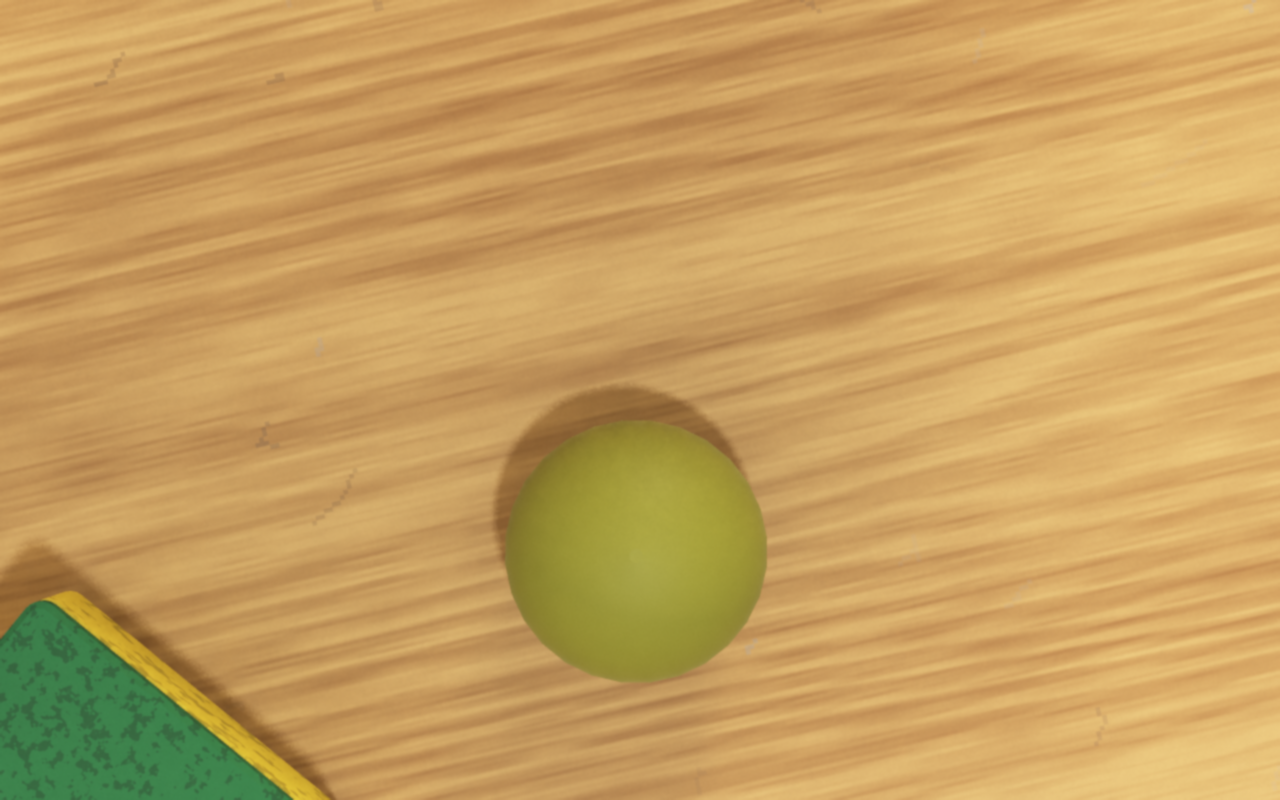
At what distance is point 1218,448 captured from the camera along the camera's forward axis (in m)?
0.672

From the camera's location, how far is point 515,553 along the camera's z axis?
2.113ft

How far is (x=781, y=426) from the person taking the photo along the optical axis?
0.672 m

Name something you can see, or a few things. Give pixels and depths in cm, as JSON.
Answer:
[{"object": "ball", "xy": [636, 551], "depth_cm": 63.2}]

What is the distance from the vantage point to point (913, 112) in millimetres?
672

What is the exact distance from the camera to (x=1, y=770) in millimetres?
636

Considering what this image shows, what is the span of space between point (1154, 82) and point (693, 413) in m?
0.089

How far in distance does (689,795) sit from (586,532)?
0.059 meters

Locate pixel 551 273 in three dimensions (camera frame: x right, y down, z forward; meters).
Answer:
(-0.014, -0.020, 0.672)

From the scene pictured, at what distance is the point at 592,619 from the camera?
0.636 metres

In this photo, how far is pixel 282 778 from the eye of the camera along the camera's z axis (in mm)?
652

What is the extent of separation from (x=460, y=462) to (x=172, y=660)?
0.055 meters

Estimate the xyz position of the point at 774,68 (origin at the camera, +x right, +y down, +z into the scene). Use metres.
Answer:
(0.021, -0.052, 0.672)

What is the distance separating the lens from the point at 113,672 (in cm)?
63.6
